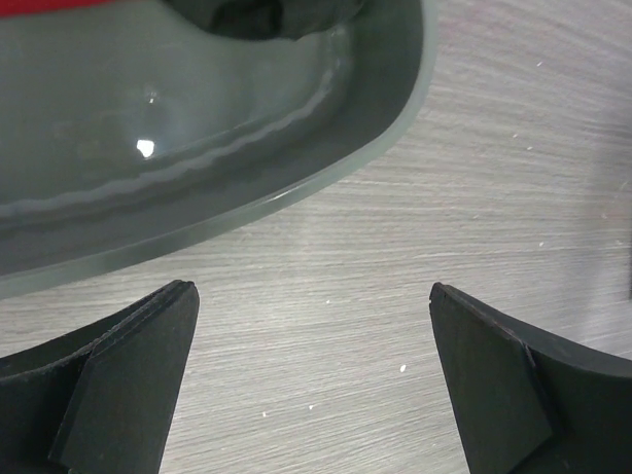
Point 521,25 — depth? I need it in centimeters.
Approximately 29.4 cm

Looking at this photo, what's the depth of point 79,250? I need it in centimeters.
Approximately 15.7 cm

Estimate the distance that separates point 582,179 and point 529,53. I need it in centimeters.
Approximately 13.6 cm

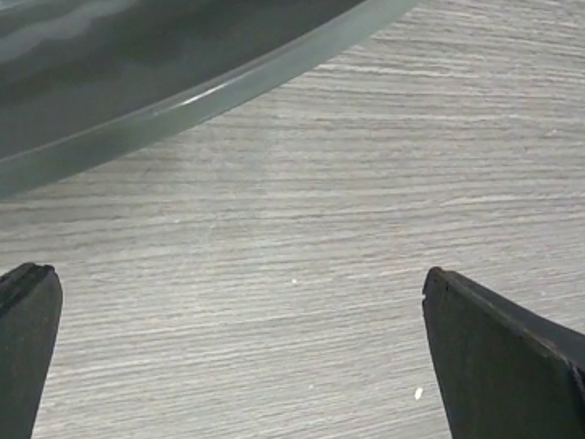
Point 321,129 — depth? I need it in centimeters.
Approximately 22.7 cm

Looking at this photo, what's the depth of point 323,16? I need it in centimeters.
Approximately 14.9 cm

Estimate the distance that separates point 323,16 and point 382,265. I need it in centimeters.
Approximately 13.3 cm

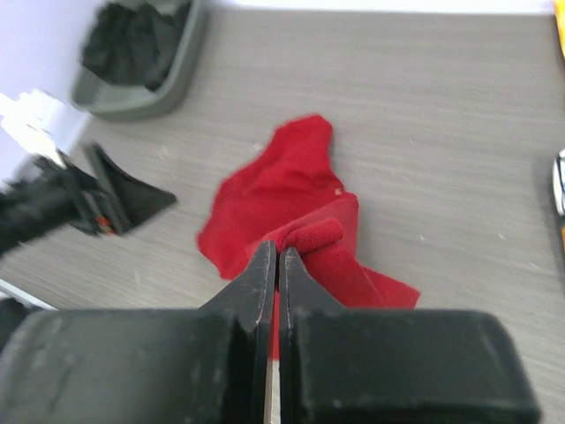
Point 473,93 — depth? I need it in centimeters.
Approximately 52.3 cm

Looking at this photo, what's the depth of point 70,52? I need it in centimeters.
Approximately 75.8 cm

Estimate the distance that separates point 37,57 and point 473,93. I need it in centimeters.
Approximately 82.7 cm

